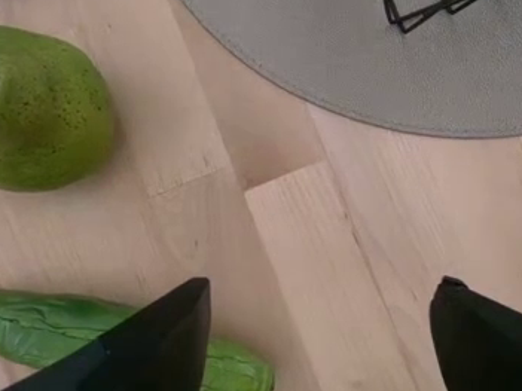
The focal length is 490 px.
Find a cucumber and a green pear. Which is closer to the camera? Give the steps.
Cucumber: pixel (26, 324), depth ≈ 21.6 cm
Green pear: pixel (15, 94), depth ≈ 17.6 cm
Depths: 17.6 < 21.6
Answer: green pear
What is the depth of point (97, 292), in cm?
25.8
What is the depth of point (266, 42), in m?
0.25
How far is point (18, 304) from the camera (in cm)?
22.2
